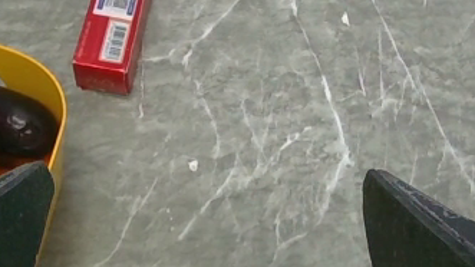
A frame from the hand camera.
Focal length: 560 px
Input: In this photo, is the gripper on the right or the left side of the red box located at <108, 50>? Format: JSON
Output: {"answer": "right"}
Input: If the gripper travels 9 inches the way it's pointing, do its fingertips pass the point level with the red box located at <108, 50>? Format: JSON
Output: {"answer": false}
